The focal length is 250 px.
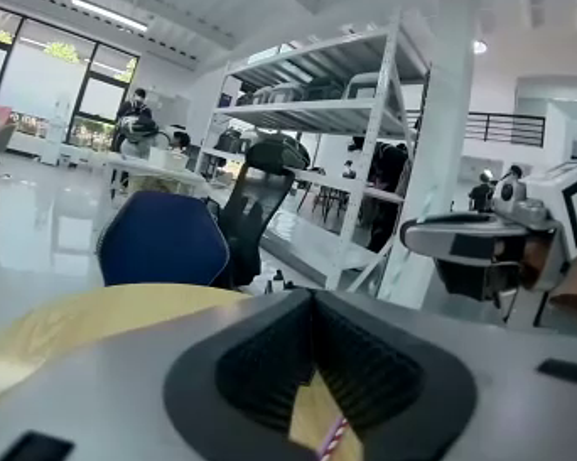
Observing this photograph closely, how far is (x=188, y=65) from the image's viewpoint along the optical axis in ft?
15.290

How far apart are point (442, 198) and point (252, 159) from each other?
1.183m

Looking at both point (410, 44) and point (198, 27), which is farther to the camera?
point (198, 27)

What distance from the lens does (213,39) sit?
130.20 inches

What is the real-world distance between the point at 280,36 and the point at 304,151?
1.928m

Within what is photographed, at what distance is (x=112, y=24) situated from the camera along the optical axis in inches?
135.40

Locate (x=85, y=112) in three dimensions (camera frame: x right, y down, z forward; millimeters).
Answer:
(-4324, -2187, 4197)

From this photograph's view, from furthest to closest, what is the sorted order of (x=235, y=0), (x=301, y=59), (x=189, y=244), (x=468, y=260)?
(x=235, y=0) → (x=301, y=59) → (x=189, y=244) → (x=468, y=260)

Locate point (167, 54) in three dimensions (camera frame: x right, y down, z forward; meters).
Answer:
(-2.683, -3.564, 4.322)

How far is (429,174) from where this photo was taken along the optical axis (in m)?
1.348

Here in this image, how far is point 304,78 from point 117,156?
73.09 inches

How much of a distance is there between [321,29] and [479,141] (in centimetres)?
619.0

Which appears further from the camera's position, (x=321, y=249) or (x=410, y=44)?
(x=321, y=249)

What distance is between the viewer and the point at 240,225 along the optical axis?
154.3 centimetres

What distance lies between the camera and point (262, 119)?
2.254 meters

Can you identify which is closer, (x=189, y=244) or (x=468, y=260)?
(x=468, y=260)

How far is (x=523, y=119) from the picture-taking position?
4.927m

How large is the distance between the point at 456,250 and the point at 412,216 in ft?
4.553

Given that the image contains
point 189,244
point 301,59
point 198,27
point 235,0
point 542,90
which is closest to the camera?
point 189,244

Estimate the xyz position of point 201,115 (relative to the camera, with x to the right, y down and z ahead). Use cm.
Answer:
(-190.8, -236.8, 493.3)

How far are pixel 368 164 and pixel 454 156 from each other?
0.629 m

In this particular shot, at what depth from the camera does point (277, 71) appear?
6.618 feet

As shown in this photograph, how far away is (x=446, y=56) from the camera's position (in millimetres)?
1180
